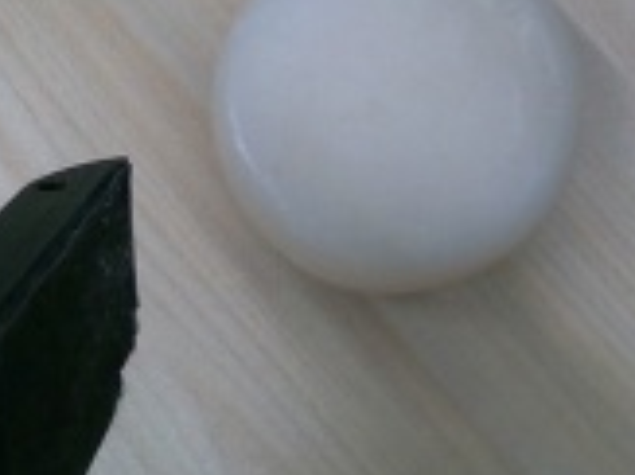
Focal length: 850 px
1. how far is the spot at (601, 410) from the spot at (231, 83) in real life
9.8cm
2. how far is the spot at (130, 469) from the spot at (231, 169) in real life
7.0cm
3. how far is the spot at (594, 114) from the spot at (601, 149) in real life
0.8cm
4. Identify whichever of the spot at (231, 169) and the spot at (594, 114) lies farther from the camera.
the spot at (594, 114)
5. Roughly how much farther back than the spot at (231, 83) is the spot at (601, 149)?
2.9cm
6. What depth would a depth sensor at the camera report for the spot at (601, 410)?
17.3cm
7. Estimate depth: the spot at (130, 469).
17.8cm
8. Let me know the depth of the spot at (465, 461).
17.4cm
